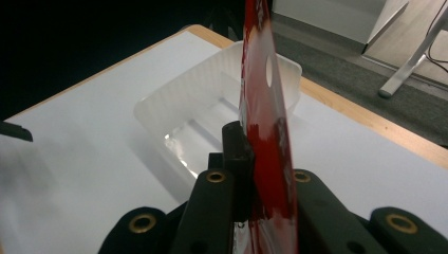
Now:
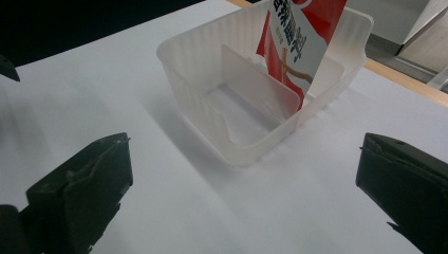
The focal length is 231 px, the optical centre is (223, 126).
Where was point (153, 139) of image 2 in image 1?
[138, 174]
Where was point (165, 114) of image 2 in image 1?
[146, 152]
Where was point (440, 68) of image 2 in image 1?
[400, 63]
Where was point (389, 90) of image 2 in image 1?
[325, 115]
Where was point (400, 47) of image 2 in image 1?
[365, 46]
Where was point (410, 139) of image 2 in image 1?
[337, 156]
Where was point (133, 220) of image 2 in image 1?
hidden
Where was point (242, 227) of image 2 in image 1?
hidden
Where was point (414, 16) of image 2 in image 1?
[374, 18]
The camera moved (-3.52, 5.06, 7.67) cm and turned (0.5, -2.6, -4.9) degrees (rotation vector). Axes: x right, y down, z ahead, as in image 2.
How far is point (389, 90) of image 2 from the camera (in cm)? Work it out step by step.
Same point in image 1: (325, 115)
Lens distortion: small
Without the rotation = (325, 115) rotated by (-0.5, 2.6, 4.9) degrees = (338, 126)
Parallax in x = 338 − 389 = -51 px
Pixels from centre = 338 − 223 = 115 px
Depth = (focal length × move right − pixels from centre × move ahead) ÷ parallax = (231 × (-3.52) − 115 × 7.67) ÷ (-51) = (-813.12 − 882.05) ÷ (-51) = -1695.17 ÷ (-51) = 33.2 cm
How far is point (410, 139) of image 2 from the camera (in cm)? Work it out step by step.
Same point in image 1: (337, 156)
Lens distortion: small
Without the rotation = (337, 156) rotated by (-0.5, 2.6, 4.9) degrees = (347, 169)
Parallax in x = 347 − 410 = -63 px
Pixels from centre = 347 − 223 = 124 px
Depth = (focal length × move right − pixels from centre × move ahead) ÷ parallax = (231 × (-3.52) − 124 × 7.67) ÷ (-63) = (-813.12 − 951.08) ÷ (-63) = -1764.2 ÷ (-63) = 28.0 cm
